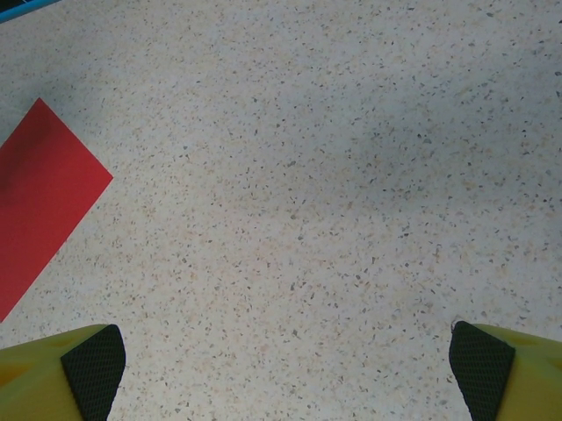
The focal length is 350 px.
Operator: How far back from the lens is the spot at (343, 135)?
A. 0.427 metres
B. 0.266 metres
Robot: B. 0.266 metres
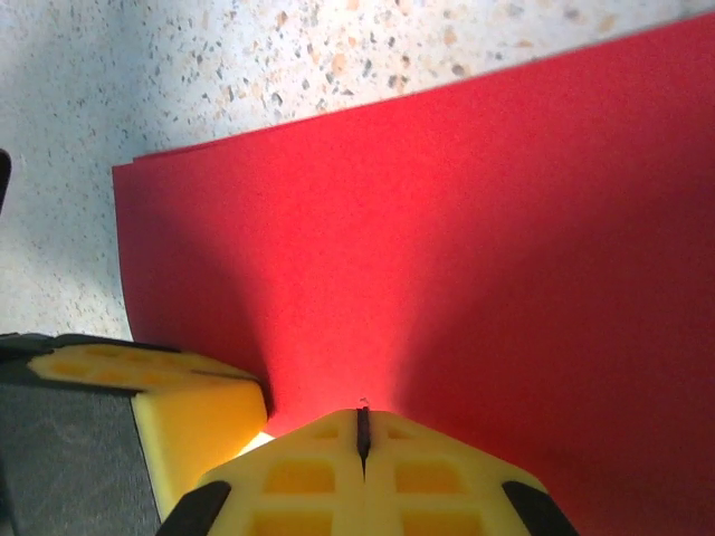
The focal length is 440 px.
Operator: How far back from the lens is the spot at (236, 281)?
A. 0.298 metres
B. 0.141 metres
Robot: B. 0.141 metres
